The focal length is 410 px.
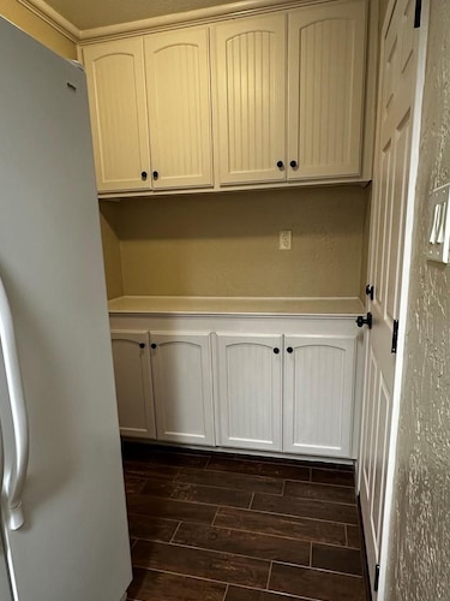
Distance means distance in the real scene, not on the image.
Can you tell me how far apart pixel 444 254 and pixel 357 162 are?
1639mm

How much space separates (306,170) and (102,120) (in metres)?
1.26

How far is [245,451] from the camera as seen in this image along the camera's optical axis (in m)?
2.46

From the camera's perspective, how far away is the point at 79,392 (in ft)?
3.77

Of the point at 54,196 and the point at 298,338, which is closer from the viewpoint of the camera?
the point at 54,196

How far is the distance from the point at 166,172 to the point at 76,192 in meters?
1.37

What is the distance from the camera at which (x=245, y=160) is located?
7.74ft

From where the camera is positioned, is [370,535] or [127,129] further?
[127,129]

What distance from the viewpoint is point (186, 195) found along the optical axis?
103 inches

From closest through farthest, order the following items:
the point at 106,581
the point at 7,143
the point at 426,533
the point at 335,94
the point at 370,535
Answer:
1. the point at 426,533
2. the point at 7,143
3. the point at 106,581
4. the point at 370,535
5. the point at 335,94

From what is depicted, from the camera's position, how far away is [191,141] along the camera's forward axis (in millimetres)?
2419

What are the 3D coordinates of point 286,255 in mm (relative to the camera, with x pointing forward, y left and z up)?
(2718, -399, 281)

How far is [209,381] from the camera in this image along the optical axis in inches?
95.0

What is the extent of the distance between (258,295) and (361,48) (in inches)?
56.8

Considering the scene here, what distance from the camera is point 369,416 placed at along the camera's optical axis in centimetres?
180

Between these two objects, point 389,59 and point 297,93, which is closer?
point 389,59

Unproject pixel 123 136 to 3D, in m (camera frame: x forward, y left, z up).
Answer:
(2.51, 0.61, 0.97)

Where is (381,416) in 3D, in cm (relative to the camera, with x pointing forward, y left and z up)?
(143, -55, -42)

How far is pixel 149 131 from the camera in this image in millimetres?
2466

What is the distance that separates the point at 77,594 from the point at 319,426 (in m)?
1.53

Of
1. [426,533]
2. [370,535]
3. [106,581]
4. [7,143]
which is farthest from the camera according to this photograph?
[370,535]

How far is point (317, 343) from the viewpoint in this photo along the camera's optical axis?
222cm

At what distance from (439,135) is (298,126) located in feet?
5.11
